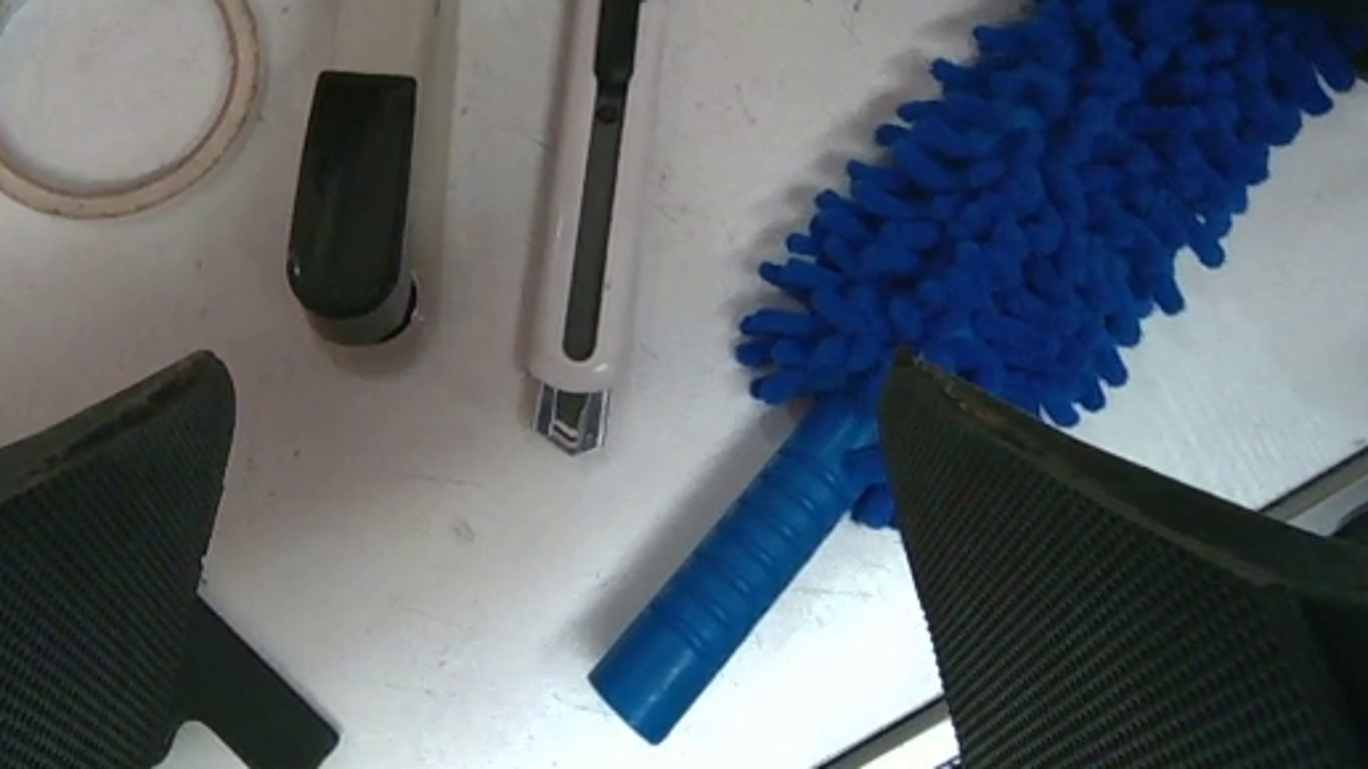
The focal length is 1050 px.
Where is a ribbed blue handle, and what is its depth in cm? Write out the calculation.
Position in the image: (661, 664)
Edge pixels: (620, 714), (864, 420)
Size in pixels = sqrt((864 - 620)^2 + (714 - 420)^2) = 382 px
True size ≈ 9.9 cm
Distance from the camera = focal length * true size / size in pixels = 1050 * 9.9 / 382 = 27.2 cm
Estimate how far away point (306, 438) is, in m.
0.30
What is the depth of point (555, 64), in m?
0.32
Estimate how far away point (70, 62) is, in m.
0.32
